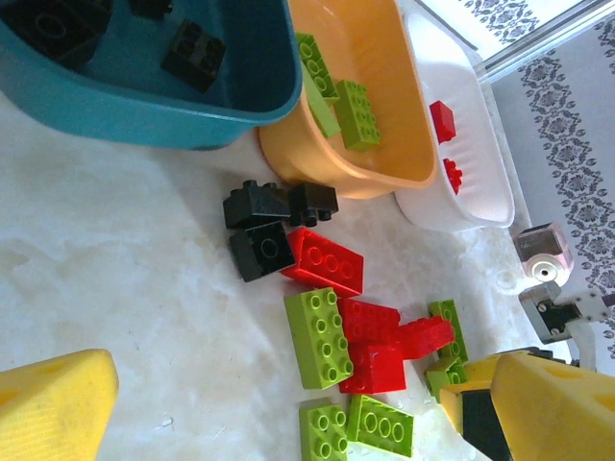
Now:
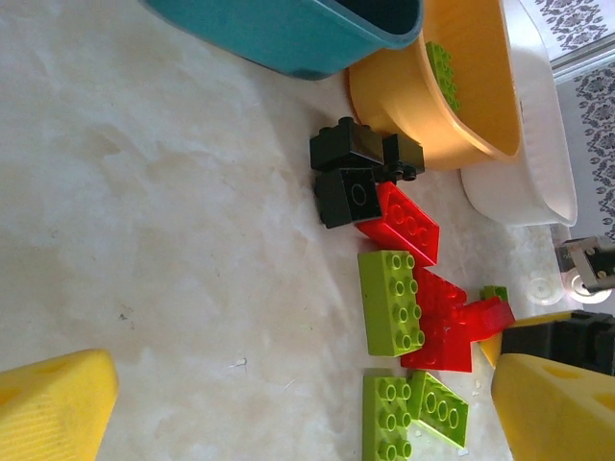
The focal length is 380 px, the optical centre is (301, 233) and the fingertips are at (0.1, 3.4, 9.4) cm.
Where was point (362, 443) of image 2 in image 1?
out of view
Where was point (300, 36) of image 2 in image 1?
[181, 128]
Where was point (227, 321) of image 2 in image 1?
[150, 388]
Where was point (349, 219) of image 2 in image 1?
[261, 274]
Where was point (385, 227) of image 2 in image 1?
[301, 271]
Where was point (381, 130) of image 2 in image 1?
[294, 178]
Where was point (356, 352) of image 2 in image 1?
[290, 389]
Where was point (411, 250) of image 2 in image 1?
[333, 286]
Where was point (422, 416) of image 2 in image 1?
[361, 437]
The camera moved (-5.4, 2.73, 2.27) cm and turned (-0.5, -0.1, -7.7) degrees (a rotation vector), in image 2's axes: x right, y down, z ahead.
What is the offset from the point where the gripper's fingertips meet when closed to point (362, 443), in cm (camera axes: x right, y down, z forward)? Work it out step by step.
In image 1: out of view, so can't triangulate
Depth ≈ 21.6 cm
Right of the camera ≈ 3.5 cm
Down from the camera ≈ 12.1 cm
Offset = (right, down, depth) - fingertips = (3.5, 12.1, 21.6) - (0.1, 3.4, 9.4) = (3.4, 8.7, 12.2) cm
Between the fingers? no
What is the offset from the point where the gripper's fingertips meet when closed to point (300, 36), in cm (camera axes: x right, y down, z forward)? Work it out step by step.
In image 1: (181, 128)
Lens distortion: small
Without the rotation = (181, 128) rotated by (0.5, 0.1, 7.7) degrees = (197, 109)
Parallax in x = 197 - 300 = -103 px
Pixels from centre = 197 - 301 = -104 px
Depth = (focal length · move right - pixels from centre · move ahead) / parallax = (380 · (-5.4) - (-104) · 2.27) / (-103) = (-2052 - (-236.08)) / (-103) = -1815.92 / (-103) = 17.6 cm
Right of the camera ≈ 0.0 cm
Down from the camera ≈ -9.3 cm
Offset = (right, down, depth) - fingertips = (0.0, -9.3, 17.6) - (0.1, 3.4, 9.4) = (-0.1, -12.7, 8.2) cm
Between the fingers? no
